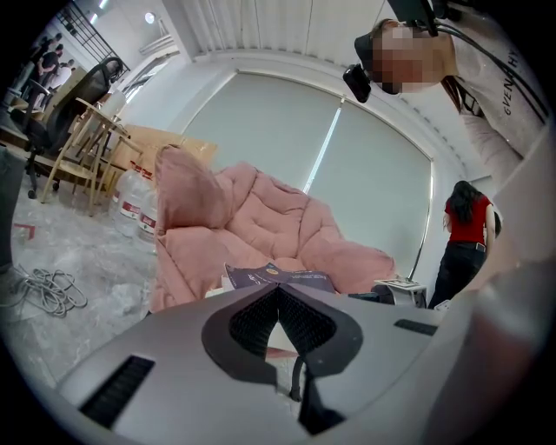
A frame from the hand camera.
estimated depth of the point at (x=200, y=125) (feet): 4.3
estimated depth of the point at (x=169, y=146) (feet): 0.6
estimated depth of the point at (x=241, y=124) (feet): 4.3
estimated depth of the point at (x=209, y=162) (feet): 4.1
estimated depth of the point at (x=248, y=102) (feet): 4.4
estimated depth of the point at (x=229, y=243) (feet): 1.3
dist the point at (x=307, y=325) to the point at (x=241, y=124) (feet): 5.8
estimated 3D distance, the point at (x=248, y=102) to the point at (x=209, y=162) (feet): 3.2
